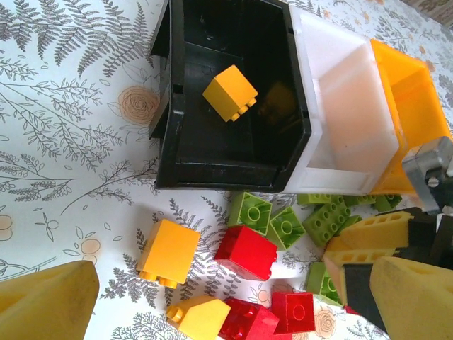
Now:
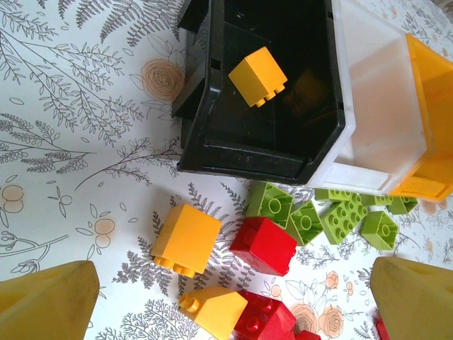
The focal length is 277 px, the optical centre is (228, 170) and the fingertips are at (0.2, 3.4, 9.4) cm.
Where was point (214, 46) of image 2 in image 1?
[175, 73]
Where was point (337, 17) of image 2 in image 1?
[298, 32]
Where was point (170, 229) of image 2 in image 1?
[151, 244]
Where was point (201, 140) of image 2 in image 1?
[172, 159]
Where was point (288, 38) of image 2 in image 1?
[257, 54]
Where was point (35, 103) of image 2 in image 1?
[19, 138]
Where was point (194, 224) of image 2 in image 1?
[173, 238]
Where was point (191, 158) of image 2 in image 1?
[166, 176]
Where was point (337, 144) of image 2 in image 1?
[307, 150]
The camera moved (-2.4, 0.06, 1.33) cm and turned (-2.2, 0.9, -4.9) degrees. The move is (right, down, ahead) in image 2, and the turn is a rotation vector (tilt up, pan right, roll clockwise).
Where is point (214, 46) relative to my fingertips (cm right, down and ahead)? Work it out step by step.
In image 1: (175, 73)
Lens distortion: small
With the camera's turn undone = (175, 73) rotated by (2.2, -0.9, 4.9) degrees = (179, 56)
Disparity in x = 179 − 214 = -35 px
Pixels from centre = 179 − 228 = -49 px
Depth = (focal length × move right − pixels from centre × move ahead) ÷ disparity = (277 × (-2.4) − (-49) × 1.33) ÷ (-35) = (-664.8 − (-65.17)) ÷ (-35) = -599.63 ÷ (-35) = 17.1 cm
Right of the camera = (x − centre x) × depth ÷ focal length = (214 − 228) × 17.1 ÷ 277 = -0.9 cm
Down from the camera = (y − centre y) × depth ÷ focal length = (46 − 170) × 17.1 ÷ 277 = -7.7 cm
Offset = (right, down, depth) − fingertips = (-0.9, -7.7, 17.1) − (0.2, 3.4, 9.4) = (-1.1, -11.1, 7.7) cm
Would the fingertips close on that exact spot? no
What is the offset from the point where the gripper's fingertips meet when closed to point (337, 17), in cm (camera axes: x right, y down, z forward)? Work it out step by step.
In image 1: (298, 32)
Lens distortion: small
With the camera's turn undone = (298, 32) rotated by (2.2, -0.9, 4.9) degrees = (307, 26)
Disparity in x = 307 − 337 = -30 px
Pixels from centre = 307 − 228 = 79 px
Depth = (focal length × move right − pixels from centre × move ahead) ÷ disparity = (277 × (-2.4) − 79 × 1.33) ÷ (-30) = (-664.8 − 105.07) ÷ (-30) = -769.87 ÷ (-30) = 25.7 cm
Right of the camera ≈ 10.3 cm
Down from the camera ≈ -14.4 cm
Offset = (right, down, depth) − fingertips = (10.3, -14.4, 25.7) − (0.2, 3.4, 9.4) = (10.1, -17.8, 16.3) cm
Would the fingertips close on that exact spot? no
